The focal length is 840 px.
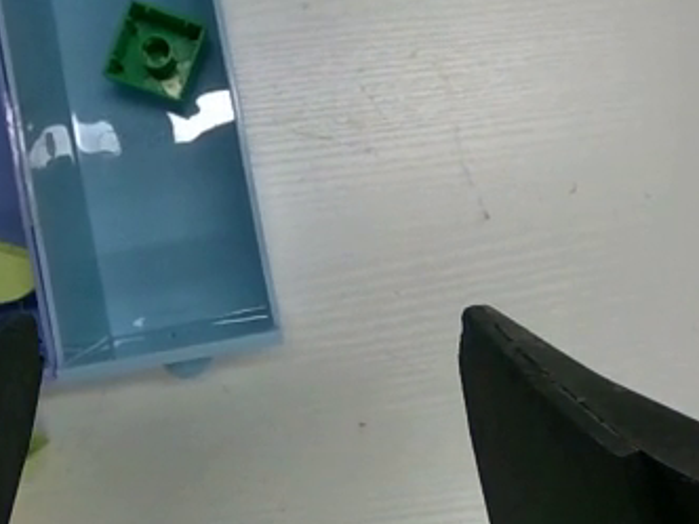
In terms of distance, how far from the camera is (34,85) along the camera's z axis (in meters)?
0.285

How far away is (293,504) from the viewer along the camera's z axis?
0.344 meters

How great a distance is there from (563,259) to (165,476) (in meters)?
0.186

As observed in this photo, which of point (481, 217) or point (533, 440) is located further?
point (481, 217)

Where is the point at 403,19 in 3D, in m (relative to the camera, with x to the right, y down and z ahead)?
(0.022, -0.100, 0.343)

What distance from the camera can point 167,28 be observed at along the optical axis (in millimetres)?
318

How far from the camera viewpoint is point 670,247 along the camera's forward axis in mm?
354

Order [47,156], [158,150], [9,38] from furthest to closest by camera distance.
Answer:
[158,150] > [47,156] > [9,38]

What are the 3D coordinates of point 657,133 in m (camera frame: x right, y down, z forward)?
(0.127, -0.053, 0.353)

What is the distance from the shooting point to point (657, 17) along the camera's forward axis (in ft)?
1.154

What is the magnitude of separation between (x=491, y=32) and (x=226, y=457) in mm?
206

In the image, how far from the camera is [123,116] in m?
0.331

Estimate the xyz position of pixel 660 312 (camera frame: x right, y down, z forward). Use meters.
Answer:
(0.127, 0.020, 0.354)

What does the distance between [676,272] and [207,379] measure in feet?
0.649

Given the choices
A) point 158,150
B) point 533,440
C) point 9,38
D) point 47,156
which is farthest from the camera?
point 158,150

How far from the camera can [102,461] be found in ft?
1.107

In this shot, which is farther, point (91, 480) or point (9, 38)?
point (91, 480)

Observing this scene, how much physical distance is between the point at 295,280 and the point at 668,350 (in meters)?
0.156

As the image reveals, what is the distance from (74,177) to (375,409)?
153 millimetres

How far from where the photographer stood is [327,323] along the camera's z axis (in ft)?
1.126

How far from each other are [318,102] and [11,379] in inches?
9.12

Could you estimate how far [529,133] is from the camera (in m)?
0.348
